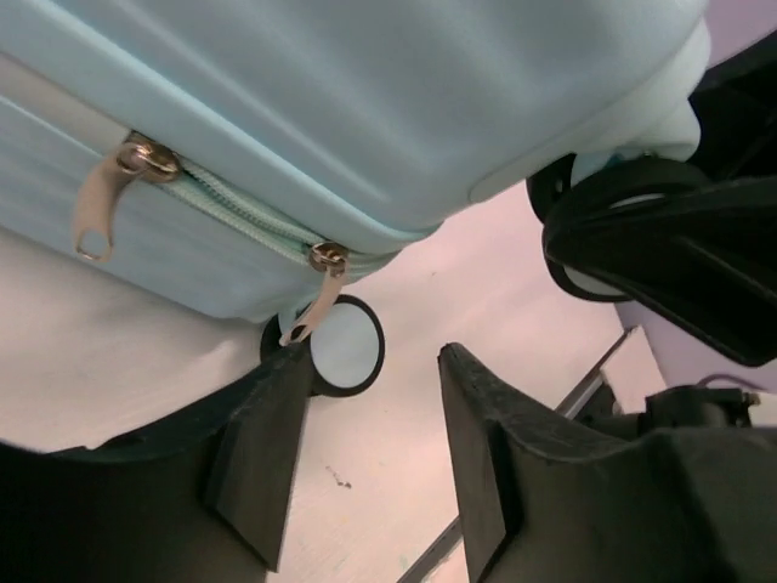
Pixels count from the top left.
Operator: Suppose the camera faces due south. Is the caster wheel near <346, 345> on the east or west side of the zipper near <141, 158>?
A: west B: east
Robot: A
Operator: To stop the caster wheel near <346, 345> from being pushed sideways into the zipper near <141, 158>, which side of the caster wheel near <346, 345> should a stopper go on, left or right, as the camera sees it?
A: left B: right
Robot: A
Operator: If the photo is rotated 90 degrees clockwise, which ends up farther left: the zipper near <141, 158> or the caster wheel near <346, 345>?
A: the caster wheel B: the zipper
Robot: A
Operator: If an ultrasonic sensor beside the lens pinged both, which echo would return last: the caster wheel near <346, 345> or the zipper near <141, 158>?
A: the zipper B: the caster wheel
Robot: B
Operator: Sorting objects by depth in ascending order, with depth measured from the camera, which comes last, the caster wheel near <346, 345> or the zipper near <141, 158>?
A: the caster wheel B: the zipper
Robot: A
Operator: Which is nearer to bumping into the bottom border of the picture: the caster wheel near <346, 345> or the zipper near <141, 158>?
A: the zipper B: the caster wheel
Robot: B
